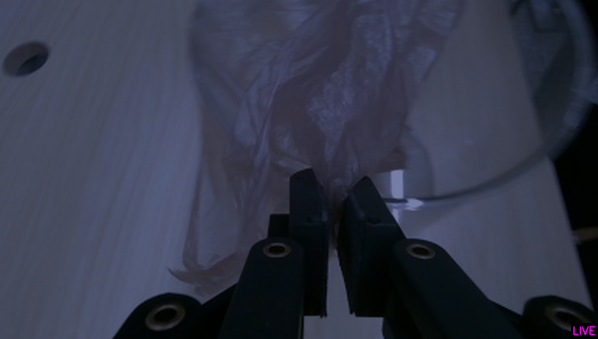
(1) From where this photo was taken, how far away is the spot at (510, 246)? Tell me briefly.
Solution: 10 inches or so.
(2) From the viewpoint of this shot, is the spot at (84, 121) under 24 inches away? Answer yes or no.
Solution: Yes.
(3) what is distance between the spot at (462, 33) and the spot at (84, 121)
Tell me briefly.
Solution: Straight line: 15 inches.
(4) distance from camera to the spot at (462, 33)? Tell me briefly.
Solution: It's about 14 inches away.
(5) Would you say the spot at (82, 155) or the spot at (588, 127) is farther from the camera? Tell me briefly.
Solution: It would be the spot at (588, 127).
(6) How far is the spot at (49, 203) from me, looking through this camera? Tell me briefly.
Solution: Depth: 11 inches.
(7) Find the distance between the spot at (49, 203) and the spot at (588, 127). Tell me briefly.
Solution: 23 inches or so.
